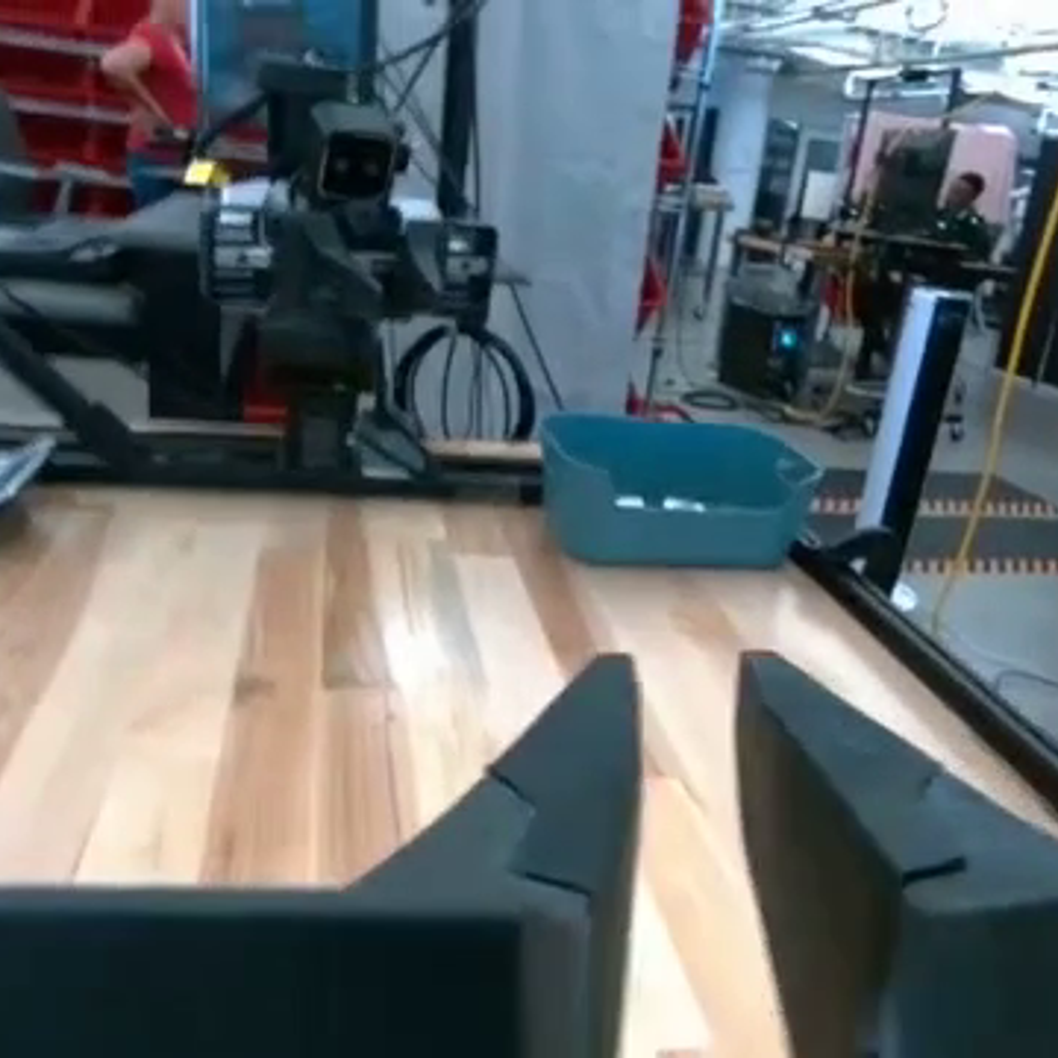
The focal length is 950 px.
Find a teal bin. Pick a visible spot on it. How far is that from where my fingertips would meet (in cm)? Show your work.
Where the fingertips would meet: at (679, 696), depth ≈ 10.9 cm
Teal bin: at (627, 512), depth ≈ 67.5 cm
Ahead = object depth - fingertip depth = 67.5 - 10.9 = 56.6 cm
Right of the fingertips ≈ 1.8 cm
Down from the fingertips ≈ -3.4 cm
Distance = √(ahead² + right² + down²) = √(56.6² + 1.8² + (-3.4)²) = 56.7 cm
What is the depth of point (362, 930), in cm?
3.5
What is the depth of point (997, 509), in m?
3.92
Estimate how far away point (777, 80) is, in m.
5.21
